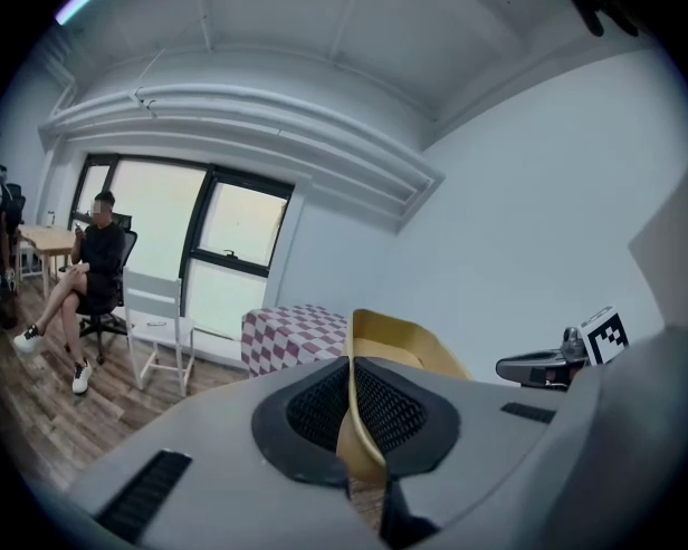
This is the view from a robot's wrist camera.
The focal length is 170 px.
### From the camera, how far is the spot at x=446, y=198? Tell me briefly.
The spot at x=446, y=198 sits about 1055 mm away.

### From the camera, how far is the thin yellow wall at x=398, y=340? Tell me briefly.
The thin yellow wall at x=398, y=340 sits about 196 mm away.

### From the camera, how far is the spot at x=468, y=245? Tell me briefly.
The spot at x=468, y=245 sits about 833 mm away.

### From the camera, how far is the spot at x=496, y=252? Tell me briefly.
The spot at x=496, y=252 sits about 666 mm away.

### From the camera, how far is the spot at x=459, y=273? Tell me briefly.
The spot at x=459, y=273 sits about 864 mm away.

### From the camera, how far is the spot at x=230, y=277? Tell me briefly.
The spot at x=230, y=277 sits about 1467 mm away.

### Could you estimate how far the spot at x=322, y=251 is from the camera? Tell me briefly.
Roughly 1426 mm from the viewpoint.

### what depth is the spot at x=464, y=146 at
Tell me briefly.
Roughly 912 mm.

